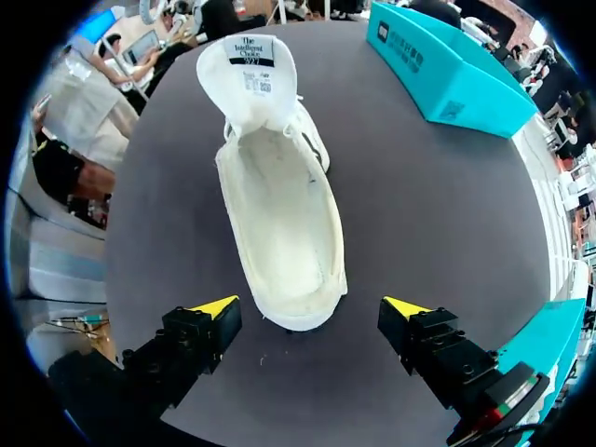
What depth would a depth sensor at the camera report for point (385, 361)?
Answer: Estimated at 182 millimetres.
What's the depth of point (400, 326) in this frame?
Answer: The camera is 81 millimetres from point (400, 326).
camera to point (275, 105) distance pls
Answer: Roughly 138 millimetres.
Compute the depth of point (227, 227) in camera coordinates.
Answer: Its depth is about 226 millimetres.
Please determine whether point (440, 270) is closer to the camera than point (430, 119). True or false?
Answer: True.
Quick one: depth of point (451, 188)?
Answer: It's about 229 millimetres away.
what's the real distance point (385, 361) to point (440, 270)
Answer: roughly 132 millimetres
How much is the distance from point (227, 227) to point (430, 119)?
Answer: About 359 millimetres apart.
